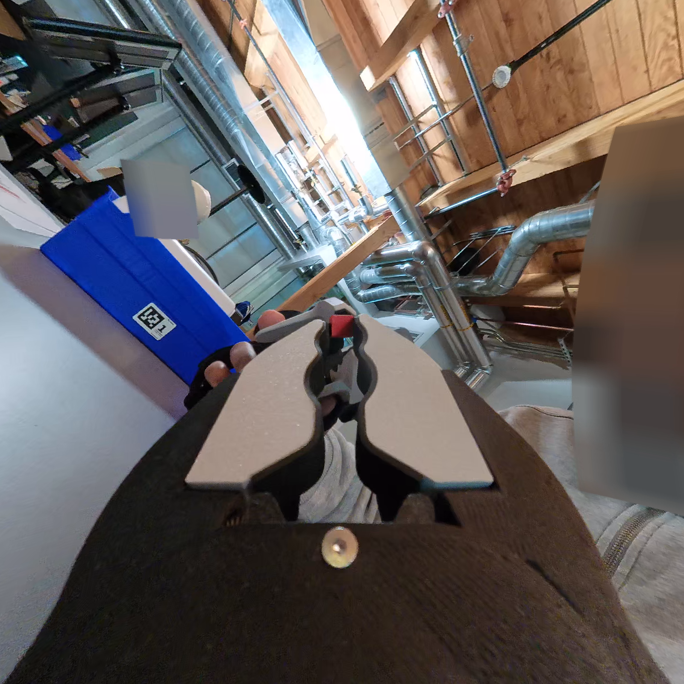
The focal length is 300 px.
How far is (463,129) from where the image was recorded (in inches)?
107.15

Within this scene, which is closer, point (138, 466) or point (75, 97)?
point (138, 466)

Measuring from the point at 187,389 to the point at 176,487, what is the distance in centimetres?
38.3

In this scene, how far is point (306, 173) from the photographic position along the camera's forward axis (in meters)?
4.599

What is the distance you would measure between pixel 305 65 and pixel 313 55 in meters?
0.152

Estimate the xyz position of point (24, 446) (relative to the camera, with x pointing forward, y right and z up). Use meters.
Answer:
(0.136, -0.140, -0.046)

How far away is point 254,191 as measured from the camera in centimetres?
318.5

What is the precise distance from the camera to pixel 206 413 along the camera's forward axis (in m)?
0.080

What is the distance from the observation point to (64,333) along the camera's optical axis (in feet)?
0.802

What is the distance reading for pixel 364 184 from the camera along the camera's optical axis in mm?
3147

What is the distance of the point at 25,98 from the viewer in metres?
2.756

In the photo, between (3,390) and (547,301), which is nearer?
(3,390)

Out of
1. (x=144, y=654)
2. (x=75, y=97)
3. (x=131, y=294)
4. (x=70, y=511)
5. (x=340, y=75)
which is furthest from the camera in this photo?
(x=340, y=75)

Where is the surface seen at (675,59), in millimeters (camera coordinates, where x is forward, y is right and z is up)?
(1595, 1790, 1509)

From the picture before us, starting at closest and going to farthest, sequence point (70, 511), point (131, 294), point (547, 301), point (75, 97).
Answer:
point (70, 511) < point (131, 294) < point (75, 97) < point (547, 301)

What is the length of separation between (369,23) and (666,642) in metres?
3.947

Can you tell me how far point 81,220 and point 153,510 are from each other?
419 mm

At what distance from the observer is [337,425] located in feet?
10.068

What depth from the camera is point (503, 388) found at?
3.150 meters

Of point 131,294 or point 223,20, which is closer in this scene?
point 131,294

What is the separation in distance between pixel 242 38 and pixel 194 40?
25.71 inches

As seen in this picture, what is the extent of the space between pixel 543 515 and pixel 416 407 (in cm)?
3.4

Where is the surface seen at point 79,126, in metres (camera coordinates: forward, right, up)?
(1.068, -0.912, 0.751)
